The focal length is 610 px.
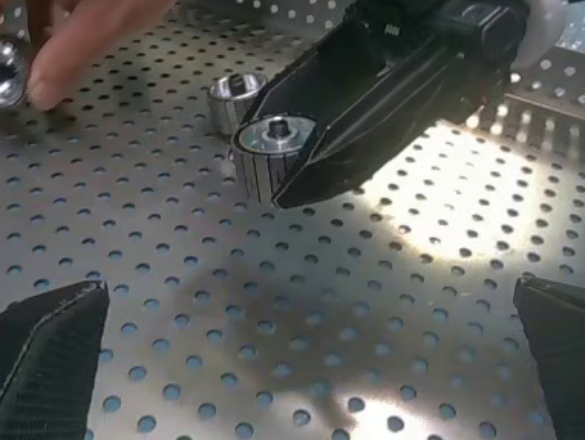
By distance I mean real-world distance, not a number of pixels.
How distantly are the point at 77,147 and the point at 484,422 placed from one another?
0.232 metres

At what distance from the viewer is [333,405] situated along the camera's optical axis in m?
0.210

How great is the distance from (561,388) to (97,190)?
0.239m

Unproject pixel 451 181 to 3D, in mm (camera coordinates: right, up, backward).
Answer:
(83, 20, -322)

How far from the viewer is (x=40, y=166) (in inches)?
11.58

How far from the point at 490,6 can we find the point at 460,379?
0.129 m

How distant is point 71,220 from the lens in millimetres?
267

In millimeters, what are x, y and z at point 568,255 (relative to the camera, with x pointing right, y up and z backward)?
(128, -17, -287)

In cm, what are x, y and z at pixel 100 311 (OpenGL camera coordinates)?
(-3.1, -1.5, -9.5)

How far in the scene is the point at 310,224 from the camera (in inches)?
11.12

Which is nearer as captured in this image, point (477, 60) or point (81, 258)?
point (477, 60)

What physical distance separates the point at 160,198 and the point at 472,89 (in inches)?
6.00

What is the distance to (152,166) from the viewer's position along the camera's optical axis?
0.996 ft

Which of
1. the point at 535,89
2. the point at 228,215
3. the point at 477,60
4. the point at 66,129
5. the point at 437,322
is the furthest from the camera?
the point at 535,89

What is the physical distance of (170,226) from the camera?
27.1cm

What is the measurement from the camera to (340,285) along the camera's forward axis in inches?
10.01

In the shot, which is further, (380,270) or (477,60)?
(380,270)

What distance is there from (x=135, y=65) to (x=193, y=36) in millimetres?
58

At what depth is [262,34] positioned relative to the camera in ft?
1.414

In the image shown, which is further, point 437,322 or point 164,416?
point 437,322

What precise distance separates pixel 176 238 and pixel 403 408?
120mm

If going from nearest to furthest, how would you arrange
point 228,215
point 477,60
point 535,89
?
point 477,60 → point 228,215 → point 535,89

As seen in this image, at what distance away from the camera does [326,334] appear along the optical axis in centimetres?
23.4
